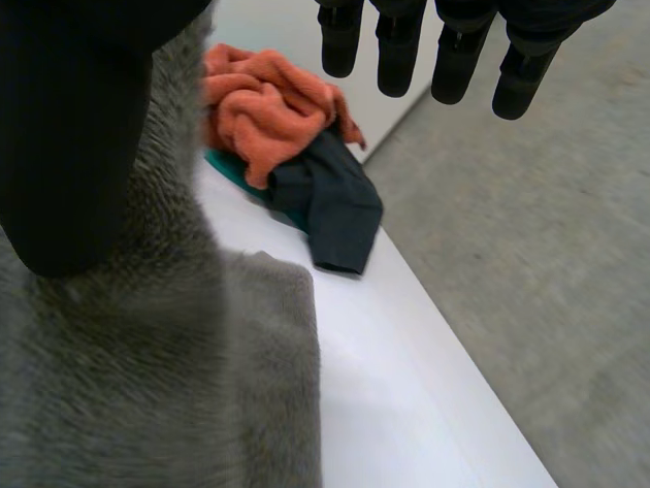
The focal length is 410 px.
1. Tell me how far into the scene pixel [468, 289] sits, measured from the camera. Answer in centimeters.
61.4
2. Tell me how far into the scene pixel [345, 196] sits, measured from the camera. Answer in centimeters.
47.3
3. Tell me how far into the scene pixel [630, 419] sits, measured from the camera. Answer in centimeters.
43.0
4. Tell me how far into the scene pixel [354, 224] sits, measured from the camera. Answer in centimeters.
48.6
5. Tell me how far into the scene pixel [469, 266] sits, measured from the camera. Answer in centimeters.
62.5
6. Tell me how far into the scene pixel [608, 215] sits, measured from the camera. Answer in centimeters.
50.8
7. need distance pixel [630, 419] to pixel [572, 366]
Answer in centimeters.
7.2
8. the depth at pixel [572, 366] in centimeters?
48.3
